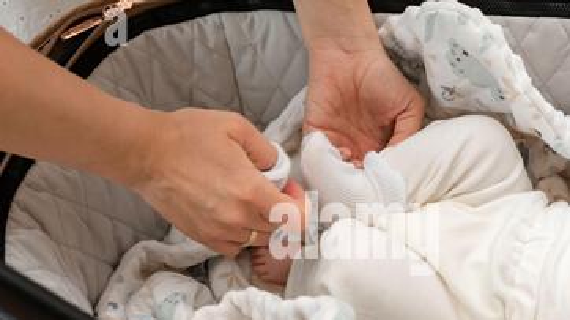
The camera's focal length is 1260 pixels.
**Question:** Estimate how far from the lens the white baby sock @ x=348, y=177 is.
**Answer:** That's 95.7 cm.

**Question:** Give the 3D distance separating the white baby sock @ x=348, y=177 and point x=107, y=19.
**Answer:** Roughly 23.5 cm.

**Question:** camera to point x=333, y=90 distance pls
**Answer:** Its depth is about 102.3 cm.

